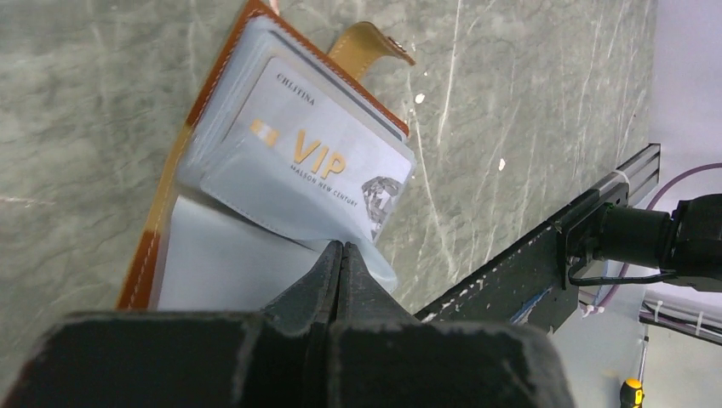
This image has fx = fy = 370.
distance camera the spot at pixel x=594, y=306
Answer in centimeters.
About 46.3 cm.
distance camera the spot at pixel x=134, y=118
Answer in centimeters.
About 12.7 cm.
distance camera the spot at pixel x=103, y=123
Answer in centimeters.
About 12.1 cm.
